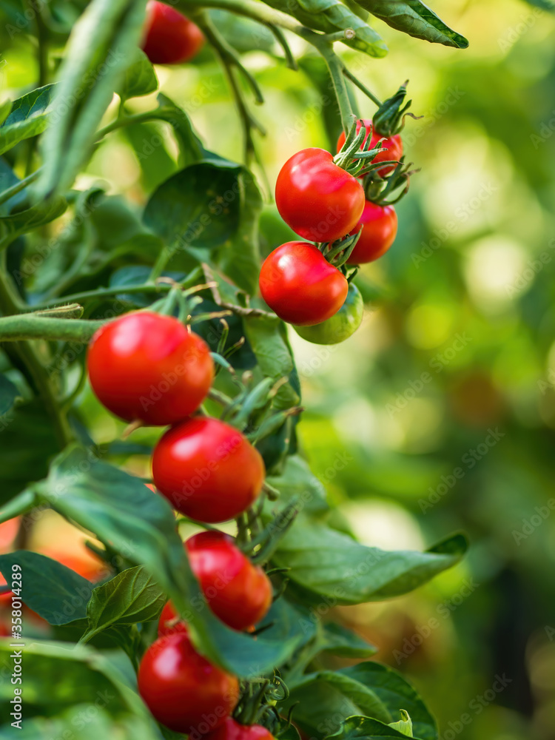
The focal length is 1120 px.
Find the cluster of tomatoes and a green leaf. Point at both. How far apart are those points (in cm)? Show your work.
Cluster of tomatoes: at (194, 488), depth ≈ 29.9 cm
Green leaf: at (152, 549), depth ≈ 26.6 cm
Offset across the image ≈ 1.3 cm
Depth offset = 29.9 − 26.6 = 3.3 cm
Distance = √(offset across the image² + depth offset²) = √(1.3² + 3.3²) = 3.5 cm
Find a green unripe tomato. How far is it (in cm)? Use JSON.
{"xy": [337, 322], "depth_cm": 36.8}
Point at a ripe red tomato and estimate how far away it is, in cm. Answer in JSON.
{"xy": [149, 368], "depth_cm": 29.1}
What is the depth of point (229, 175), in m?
0.414
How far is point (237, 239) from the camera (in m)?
0.432
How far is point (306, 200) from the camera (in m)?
0.344
